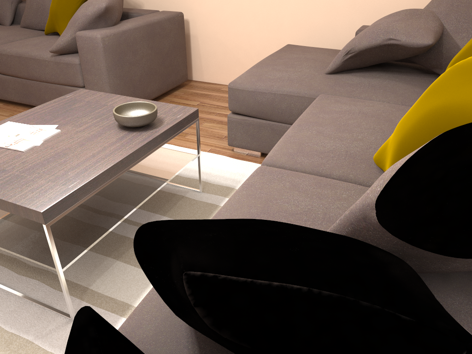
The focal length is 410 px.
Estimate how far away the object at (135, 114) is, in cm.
208.3
